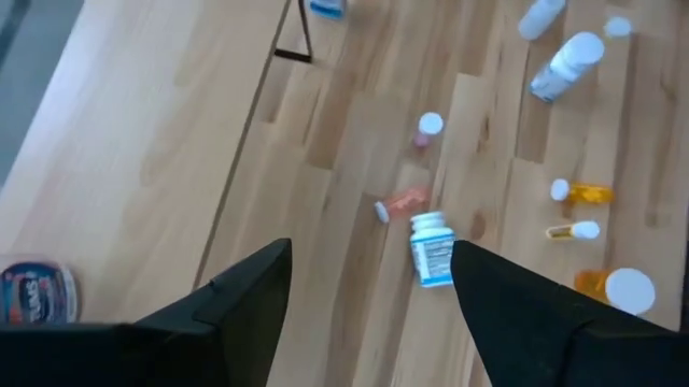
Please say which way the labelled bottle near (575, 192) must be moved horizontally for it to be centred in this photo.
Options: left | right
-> left
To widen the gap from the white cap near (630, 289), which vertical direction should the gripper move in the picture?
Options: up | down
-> up
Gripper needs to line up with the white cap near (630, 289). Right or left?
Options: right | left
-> right
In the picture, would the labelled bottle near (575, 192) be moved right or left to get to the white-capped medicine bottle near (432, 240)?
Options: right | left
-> left
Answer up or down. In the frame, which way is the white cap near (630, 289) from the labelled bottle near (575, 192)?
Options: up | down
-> down
